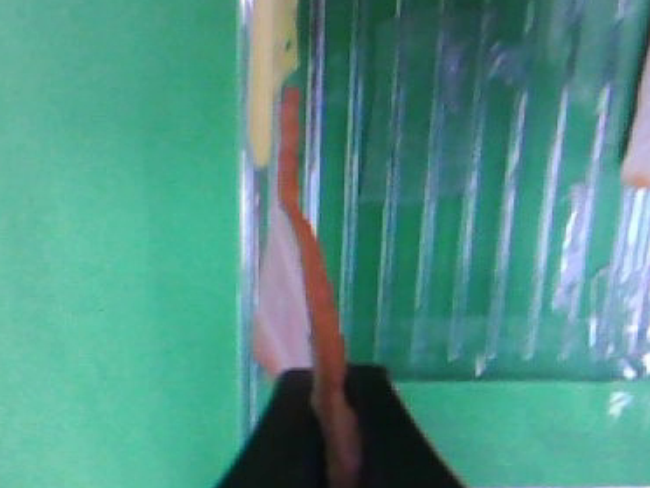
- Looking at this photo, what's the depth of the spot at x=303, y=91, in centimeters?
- 22.3 cm
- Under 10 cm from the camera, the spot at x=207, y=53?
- No
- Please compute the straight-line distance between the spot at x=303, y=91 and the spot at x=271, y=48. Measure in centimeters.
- 1.4 cm
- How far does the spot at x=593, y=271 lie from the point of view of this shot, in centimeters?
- 24.9 cm
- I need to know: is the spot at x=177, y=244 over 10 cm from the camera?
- Yes
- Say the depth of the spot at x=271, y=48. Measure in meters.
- 0.218 m
